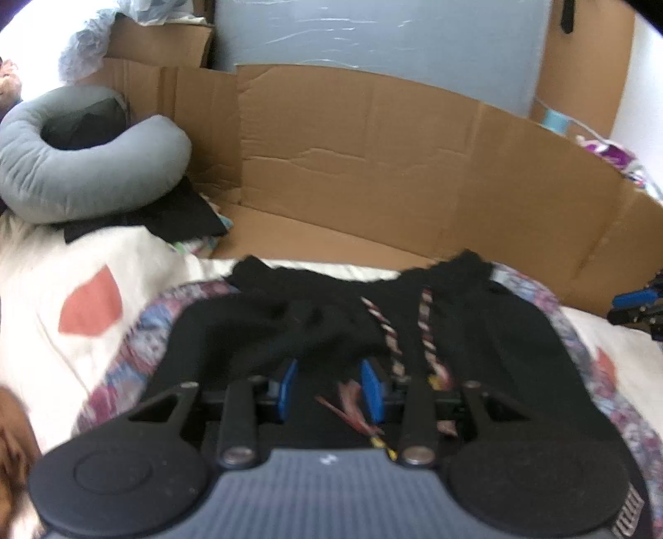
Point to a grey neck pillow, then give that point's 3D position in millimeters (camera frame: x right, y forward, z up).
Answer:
[83,166], at (-255, 219, 128)

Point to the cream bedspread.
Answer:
[62, 265]

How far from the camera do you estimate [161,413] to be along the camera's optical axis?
3.01 inches

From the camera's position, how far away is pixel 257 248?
0.383 m

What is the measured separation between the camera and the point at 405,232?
39.6 cm

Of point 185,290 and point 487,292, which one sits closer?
point 185,290

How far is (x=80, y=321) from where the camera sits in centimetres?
20.1

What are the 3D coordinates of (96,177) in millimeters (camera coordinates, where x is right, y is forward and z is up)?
(-241, 231, 117)

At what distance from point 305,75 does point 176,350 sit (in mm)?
324

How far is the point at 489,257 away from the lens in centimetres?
37.1

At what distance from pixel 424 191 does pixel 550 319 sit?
21.2 cm

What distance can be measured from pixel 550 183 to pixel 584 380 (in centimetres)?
22.7

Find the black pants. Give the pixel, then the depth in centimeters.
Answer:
[315, 332], 23.1 centimeters

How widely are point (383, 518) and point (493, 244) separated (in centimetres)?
38.9

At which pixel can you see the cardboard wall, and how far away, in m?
(414, 158), 0.330 m

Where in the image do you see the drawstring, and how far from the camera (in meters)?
(392, 336), 0.247 meters

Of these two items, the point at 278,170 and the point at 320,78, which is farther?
the point at 278,170

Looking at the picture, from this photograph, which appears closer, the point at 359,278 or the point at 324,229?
the point at 359,278

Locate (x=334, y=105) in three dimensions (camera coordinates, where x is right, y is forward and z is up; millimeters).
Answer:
(4, 316, 219)

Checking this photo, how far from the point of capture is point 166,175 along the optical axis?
0.301 meters

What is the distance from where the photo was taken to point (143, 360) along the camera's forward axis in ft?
0.621

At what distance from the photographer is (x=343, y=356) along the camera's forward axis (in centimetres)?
22.9
